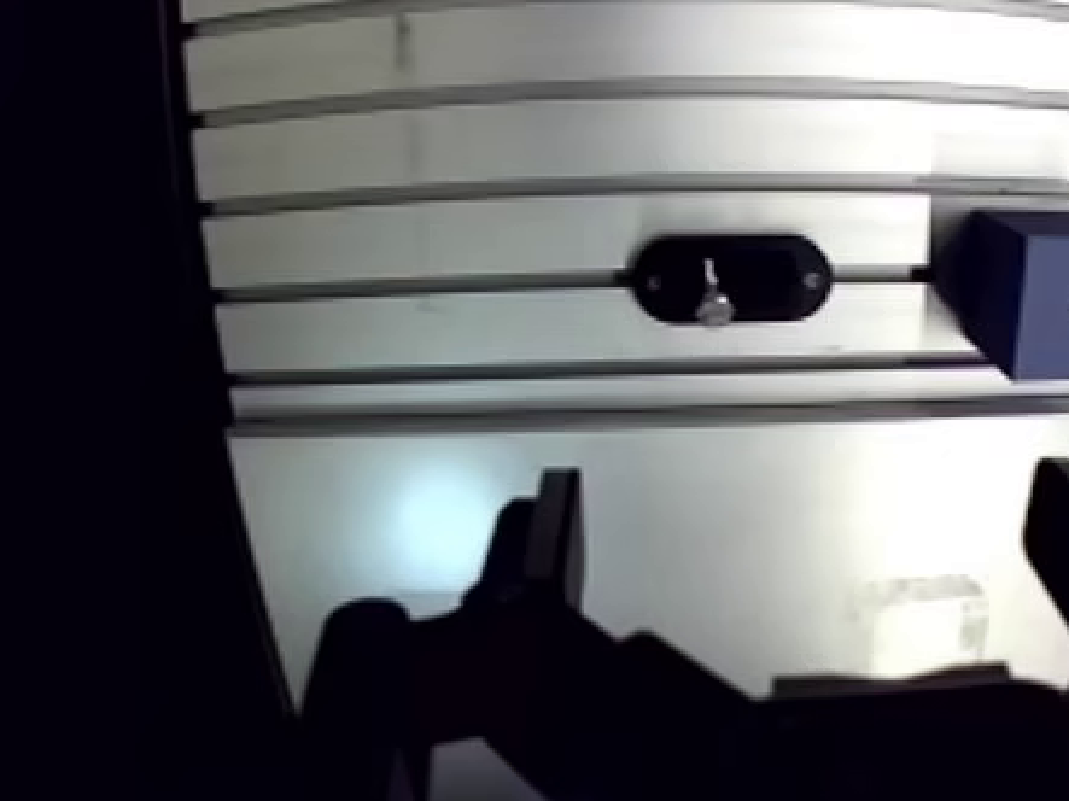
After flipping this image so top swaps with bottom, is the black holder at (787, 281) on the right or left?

Right

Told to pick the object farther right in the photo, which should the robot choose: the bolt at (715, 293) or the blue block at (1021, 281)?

The blue block

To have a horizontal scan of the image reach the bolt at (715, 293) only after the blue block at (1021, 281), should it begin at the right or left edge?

Right

